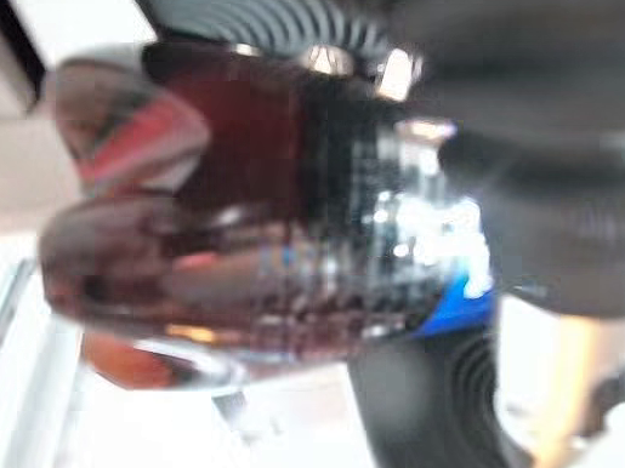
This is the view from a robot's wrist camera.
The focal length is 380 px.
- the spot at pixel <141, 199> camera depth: 7.1 cm.
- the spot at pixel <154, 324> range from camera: 6.5 cm.
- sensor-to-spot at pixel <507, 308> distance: 7.3 cm.
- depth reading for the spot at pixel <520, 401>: 8.5 cm.
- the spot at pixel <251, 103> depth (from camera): 7.4 cm.
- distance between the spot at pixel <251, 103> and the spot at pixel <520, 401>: 8.9 cm.
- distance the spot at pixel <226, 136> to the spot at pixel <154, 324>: 3.5 cm.
